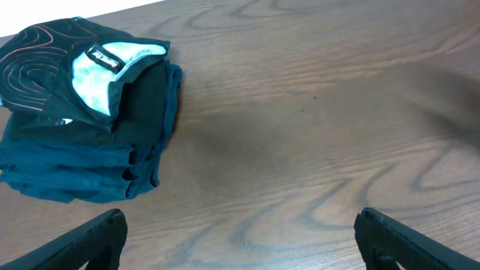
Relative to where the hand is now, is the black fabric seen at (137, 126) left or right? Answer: left
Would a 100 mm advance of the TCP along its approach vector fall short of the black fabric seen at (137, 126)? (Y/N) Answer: Y
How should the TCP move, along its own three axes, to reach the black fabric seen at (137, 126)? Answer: left by 160 mm, down by 80 mm, forward by 270 mm
